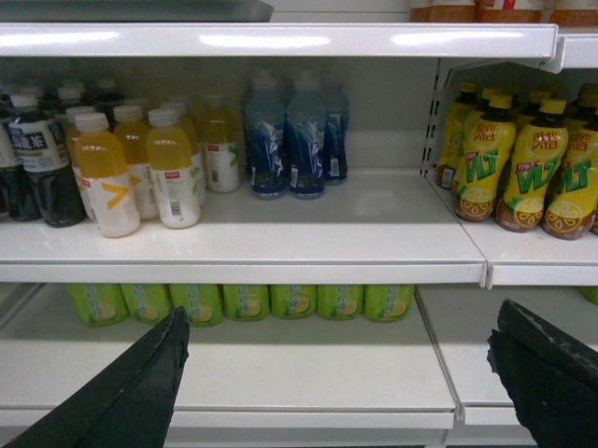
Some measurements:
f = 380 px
How far away from the viewer does the point at 41,100 sit? A rough figure will do.
Answer:
585mm
Along the viewing direction, how far away is the point at 116,156? A rough figure will do.
Answer:
546mm
The point at 10,308 nearer to the lens than the point at 580,63? (Y/N)
Answer:
N
What distance separates the point at 18,237 from the camera? A rough figure will do.
Answer:
598mm
I'd like the distance from the camera to the point at 577,345. A rough figure will do.
Answer:
81mm
From this vantage point, how far off is the point at 263,297? A rough figure will do.
Answer:
769mm
